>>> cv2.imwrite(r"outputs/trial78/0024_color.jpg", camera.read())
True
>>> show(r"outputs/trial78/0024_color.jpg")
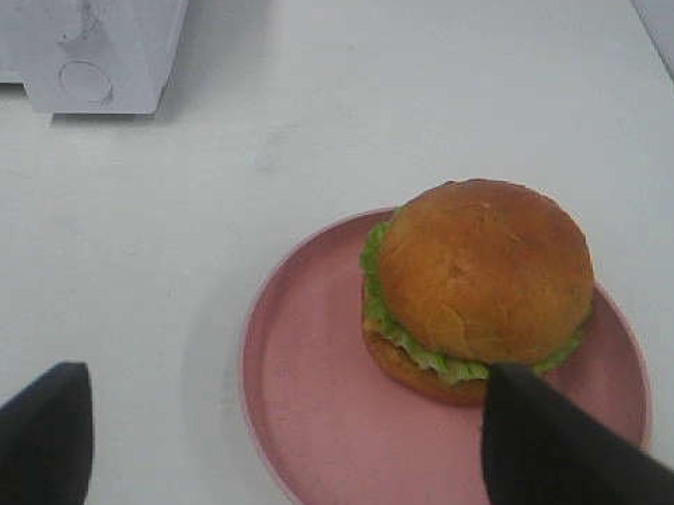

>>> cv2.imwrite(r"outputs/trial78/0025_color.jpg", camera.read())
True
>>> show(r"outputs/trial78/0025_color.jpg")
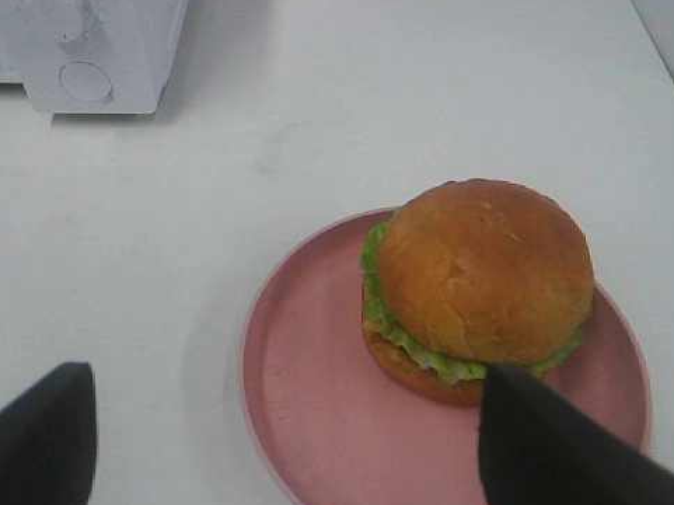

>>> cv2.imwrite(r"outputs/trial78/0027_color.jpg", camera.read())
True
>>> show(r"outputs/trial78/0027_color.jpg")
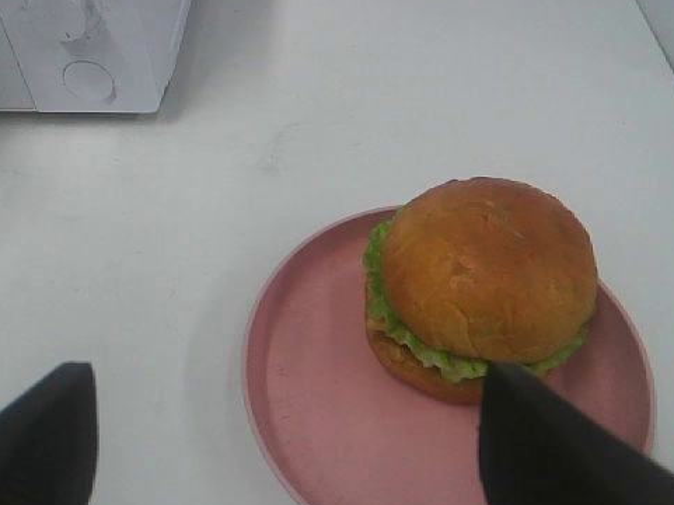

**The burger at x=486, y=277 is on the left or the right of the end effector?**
right

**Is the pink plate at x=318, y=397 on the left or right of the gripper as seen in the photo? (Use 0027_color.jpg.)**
right

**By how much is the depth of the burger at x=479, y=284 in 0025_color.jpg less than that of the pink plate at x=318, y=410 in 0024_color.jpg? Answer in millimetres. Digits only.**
70

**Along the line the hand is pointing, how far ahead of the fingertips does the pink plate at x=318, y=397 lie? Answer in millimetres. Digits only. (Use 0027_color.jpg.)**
221

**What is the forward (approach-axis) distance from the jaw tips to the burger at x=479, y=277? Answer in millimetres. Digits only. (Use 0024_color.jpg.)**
175

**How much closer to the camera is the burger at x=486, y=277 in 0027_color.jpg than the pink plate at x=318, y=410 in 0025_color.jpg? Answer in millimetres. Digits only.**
71

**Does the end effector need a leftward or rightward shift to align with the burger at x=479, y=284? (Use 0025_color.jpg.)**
right

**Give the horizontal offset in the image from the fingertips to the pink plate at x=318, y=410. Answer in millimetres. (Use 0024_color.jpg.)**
right 20

